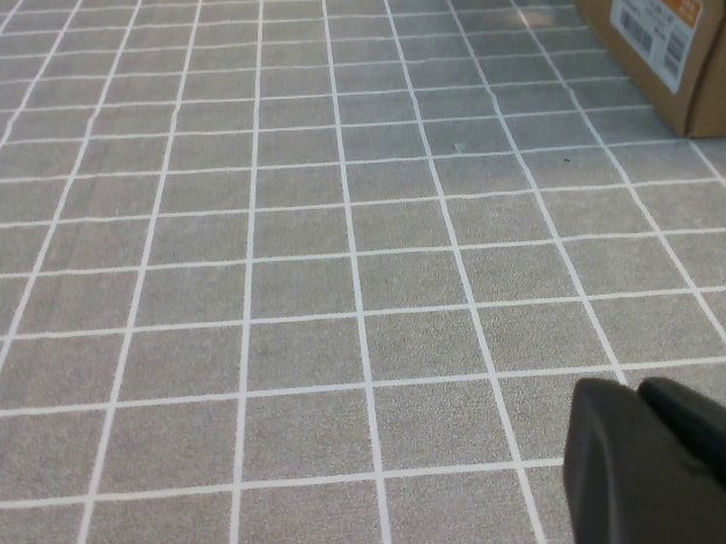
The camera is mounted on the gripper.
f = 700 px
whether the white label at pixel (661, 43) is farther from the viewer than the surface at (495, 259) yes
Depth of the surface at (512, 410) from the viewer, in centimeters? 27 centimeters
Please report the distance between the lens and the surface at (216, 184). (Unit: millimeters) 384 millimeters
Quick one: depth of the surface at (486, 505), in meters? 0.24 meters
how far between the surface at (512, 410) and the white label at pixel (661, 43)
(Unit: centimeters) 27 centimeters
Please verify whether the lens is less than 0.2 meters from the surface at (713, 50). no
